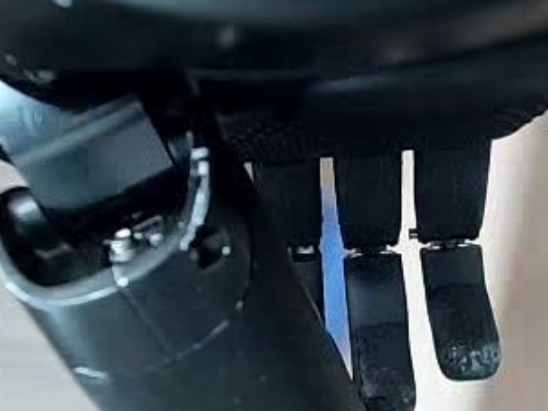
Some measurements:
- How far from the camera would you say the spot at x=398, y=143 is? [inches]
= 3.0
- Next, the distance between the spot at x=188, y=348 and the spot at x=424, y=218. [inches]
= 4.0
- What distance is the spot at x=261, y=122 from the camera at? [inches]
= 2.6
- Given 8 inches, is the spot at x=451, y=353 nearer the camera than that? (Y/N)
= Y
